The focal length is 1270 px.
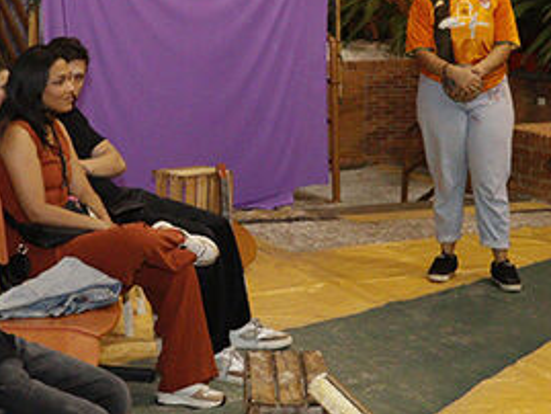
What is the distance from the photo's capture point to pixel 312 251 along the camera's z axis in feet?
23.6

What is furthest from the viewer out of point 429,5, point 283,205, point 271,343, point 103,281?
point 283,205

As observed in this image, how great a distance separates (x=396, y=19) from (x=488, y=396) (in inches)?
307

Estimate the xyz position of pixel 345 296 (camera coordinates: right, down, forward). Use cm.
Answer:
(34, 44, 623)

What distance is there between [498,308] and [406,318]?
19.7 inches

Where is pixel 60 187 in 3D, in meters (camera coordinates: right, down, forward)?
(-0.82, -0.07, 4.79)

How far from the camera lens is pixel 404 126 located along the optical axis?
1177cm

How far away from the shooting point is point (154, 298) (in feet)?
14.6

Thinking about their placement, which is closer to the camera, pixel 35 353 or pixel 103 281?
pixel 35 353

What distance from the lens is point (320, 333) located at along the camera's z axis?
560cm

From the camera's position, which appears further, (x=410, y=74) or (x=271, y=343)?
(x=410, y=74)

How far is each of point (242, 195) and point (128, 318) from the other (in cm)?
303

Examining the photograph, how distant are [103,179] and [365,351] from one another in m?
1.33

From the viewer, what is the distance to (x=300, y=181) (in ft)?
27.8

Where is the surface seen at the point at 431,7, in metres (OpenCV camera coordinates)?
(0.75, -0.97, 6.26)

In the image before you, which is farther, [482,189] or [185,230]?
[482,189]

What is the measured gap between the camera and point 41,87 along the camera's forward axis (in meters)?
4.71

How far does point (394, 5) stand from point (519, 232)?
18.1 ft

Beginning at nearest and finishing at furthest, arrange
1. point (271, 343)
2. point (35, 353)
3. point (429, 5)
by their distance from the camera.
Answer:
point (35, 353) < point (271, 343) < point (429, 5)

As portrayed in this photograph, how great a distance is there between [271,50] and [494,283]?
96.6 inches

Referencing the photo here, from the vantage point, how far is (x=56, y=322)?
4.11 meters

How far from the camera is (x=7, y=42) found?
8.74 meters

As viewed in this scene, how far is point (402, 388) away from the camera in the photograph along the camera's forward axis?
491 cm
